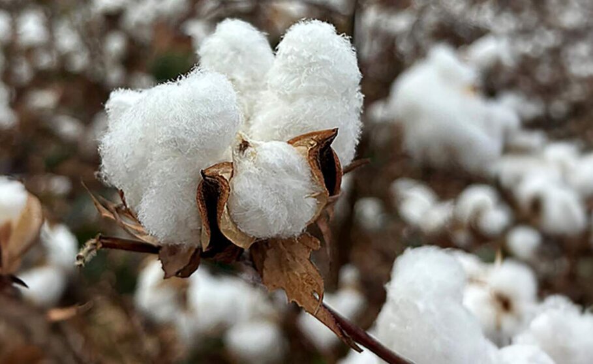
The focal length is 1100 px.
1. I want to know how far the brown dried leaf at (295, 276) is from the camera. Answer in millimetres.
305 mm
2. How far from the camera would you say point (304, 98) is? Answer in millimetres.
313 mm
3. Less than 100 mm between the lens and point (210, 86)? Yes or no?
No
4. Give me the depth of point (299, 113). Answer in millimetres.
311 mm
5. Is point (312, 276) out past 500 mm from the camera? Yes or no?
No
